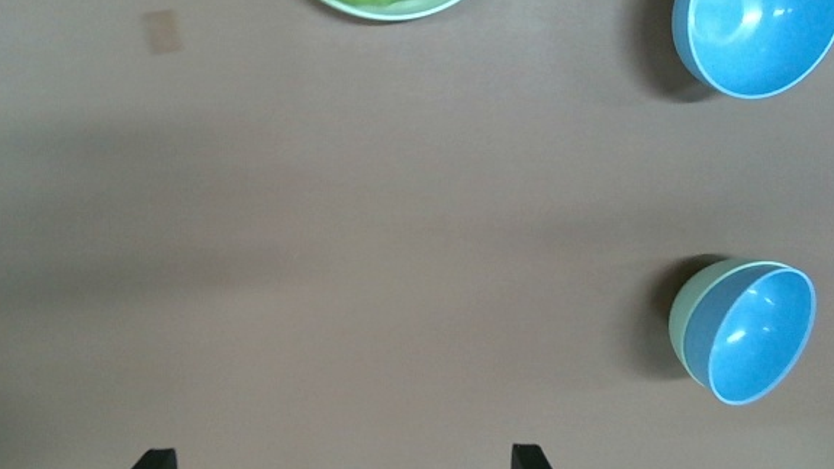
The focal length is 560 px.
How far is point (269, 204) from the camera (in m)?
0.47
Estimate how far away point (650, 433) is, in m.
0.61
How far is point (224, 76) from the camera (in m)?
0.43
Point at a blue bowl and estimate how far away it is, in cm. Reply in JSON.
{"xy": [747, 331], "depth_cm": 54.9}
